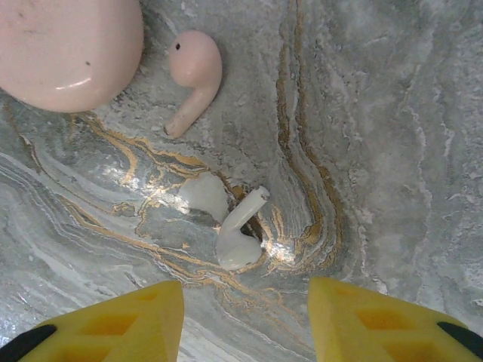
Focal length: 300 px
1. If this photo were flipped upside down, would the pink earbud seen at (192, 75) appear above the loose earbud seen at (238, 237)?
No
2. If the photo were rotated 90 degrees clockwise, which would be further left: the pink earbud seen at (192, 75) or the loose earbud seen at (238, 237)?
The loose earbud
